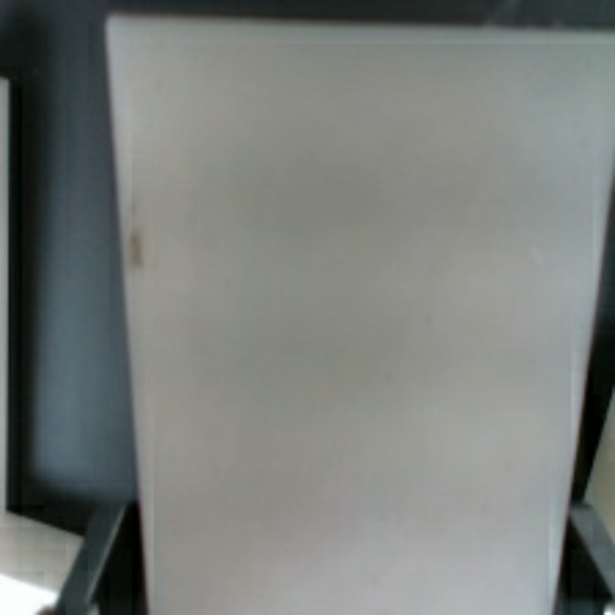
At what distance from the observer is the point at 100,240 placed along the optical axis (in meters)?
0.243

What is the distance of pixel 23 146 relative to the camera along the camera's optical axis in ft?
0.760

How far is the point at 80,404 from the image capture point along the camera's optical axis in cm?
26.0

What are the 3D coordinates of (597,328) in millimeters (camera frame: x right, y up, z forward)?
(170, -9, 259)

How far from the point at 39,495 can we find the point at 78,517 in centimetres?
2.4

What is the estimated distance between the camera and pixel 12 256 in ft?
0.796

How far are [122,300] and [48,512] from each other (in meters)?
0.096

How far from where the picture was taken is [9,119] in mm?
229

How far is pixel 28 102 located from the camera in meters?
0.227

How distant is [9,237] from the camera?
0.787 feet

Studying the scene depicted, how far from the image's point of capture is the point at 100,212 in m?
0.240

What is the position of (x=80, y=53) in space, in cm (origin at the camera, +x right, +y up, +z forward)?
(-11.9, 7.2, 22.4)

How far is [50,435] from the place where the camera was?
0.864ft

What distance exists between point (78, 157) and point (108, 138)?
0.058 ft

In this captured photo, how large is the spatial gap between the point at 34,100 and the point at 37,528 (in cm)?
14.7

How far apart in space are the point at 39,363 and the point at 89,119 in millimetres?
89

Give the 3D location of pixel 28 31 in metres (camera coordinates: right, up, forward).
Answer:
(-0.144, 0.078, 0.221)

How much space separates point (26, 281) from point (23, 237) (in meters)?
0.014
